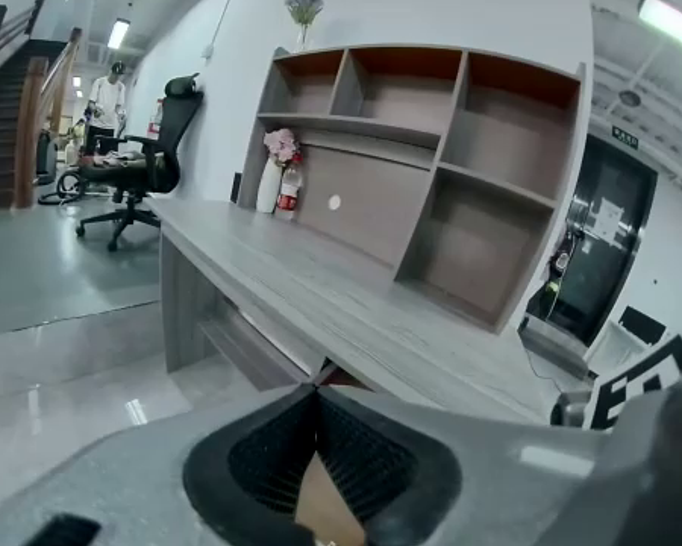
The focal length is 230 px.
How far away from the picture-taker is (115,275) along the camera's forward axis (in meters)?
0.794

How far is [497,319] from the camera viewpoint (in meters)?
0.460

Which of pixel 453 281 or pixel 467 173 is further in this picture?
pixel 453 281

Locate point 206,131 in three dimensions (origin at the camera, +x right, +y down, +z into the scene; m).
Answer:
(-0.790, -0.869, 1.112)

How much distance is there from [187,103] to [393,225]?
5.088 feet

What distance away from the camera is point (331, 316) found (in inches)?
11.68

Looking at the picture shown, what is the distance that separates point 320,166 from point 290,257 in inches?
17.08

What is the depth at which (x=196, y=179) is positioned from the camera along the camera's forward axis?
4.019ft

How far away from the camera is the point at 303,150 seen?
0.753 meters

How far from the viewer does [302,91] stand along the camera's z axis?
27.67 inches

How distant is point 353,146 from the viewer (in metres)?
0.643

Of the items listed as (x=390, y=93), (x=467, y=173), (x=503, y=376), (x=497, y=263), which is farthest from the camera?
(x=390, y=93)

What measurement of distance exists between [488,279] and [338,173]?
0.533 meters

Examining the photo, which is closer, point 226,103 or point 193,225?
point 193,225

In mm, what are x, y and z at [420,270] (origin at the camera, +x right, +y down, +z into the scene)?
(219, -6, 618)

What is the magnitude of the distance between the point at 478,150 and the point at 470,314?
399mm

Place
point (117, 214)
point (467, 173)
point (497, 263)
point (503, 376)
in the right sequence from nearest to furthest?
1. point (503, 376)
2. point (467, 173)
3. point (497, 263)
4. point (117, 214)

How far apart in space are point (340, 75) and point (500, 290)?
691 millimetres

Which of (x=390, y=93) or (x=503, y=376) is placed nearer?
(x=503, y=376)

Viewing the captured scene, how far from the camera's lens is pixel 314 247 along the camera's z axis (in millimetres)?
564

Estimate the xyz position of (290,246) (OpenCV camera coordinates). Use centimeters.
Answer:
(-11.7, -6.2, 51.8)

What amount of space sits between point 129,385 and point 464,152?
54.35 inches

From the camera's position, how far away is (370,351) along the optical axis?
10.00 inches
